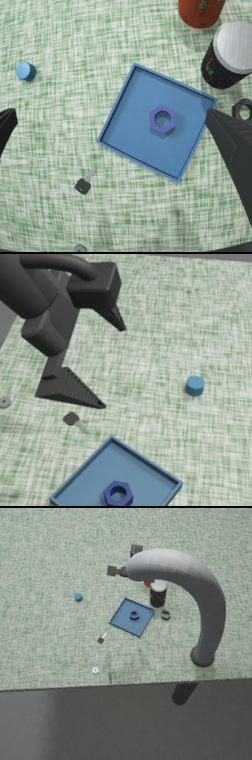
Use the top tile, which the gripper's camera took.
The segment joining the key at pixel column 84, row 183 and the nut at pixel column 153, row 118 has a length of 0.16 m.
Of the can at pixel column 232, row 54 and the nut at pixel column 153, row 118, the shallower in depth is the can.
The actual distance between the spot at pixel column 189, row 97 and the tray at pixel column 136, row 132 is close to 0.10 m.
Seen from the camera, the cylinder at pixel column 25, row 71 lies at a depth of 0.39 m.
